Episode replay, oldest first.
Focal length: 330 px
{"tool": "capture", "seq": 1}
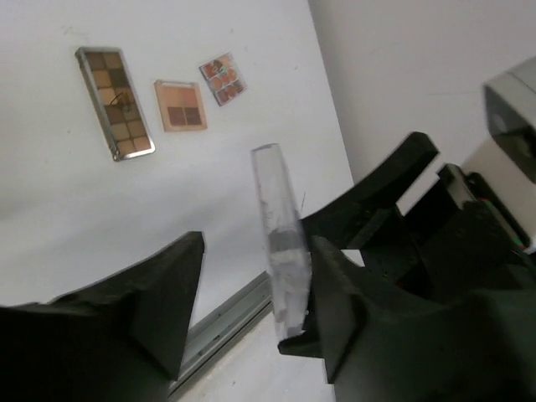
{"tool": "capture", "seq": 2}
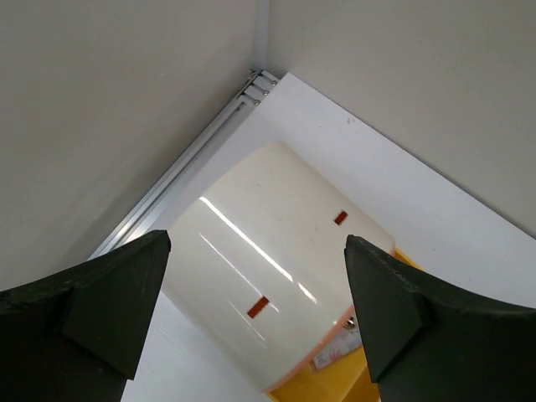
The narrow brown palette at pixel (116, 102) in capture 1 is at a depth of 387 millimeters.
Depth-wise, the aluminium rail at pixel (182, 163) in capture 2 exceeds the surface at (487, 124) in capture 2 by 109 millimeters.
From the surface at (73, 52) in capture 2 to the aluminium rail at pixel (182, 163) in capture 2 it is 302 millimeters.
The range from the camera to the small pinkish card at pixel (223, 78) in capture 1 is 525 millimeters.
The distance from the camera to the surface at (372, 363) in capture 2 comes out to 110 millimeters.
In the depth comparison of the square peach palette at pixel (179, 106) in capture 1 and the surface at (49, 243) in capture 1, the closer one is the surface at (49, 243) in capture 1.
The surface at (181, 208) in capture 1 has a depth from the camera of 448 millimeters.
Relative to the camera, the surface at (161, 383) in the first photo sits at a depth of 95 millimeters.
